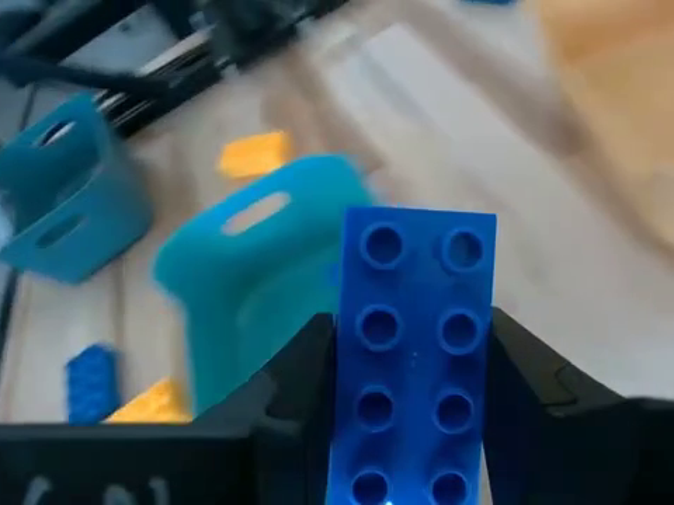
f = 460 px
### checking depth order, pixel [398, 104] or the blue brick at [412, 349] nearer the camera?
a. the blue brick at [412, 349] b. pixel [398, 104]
a.

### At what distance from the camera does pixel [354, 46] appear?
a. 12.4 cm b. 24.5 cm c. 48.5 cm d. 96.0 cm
c.

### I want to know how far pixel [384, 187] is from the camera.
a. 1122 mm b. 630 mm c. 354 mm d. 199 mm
c.

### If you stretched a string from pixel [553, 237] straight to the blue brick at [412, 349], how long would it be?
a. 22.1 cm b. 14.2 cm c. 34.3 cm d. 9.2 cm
a.

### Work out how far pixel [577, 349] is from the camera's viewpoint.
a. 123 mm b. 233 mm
b.

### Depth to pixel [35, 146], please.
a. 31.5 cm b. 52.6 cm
b.

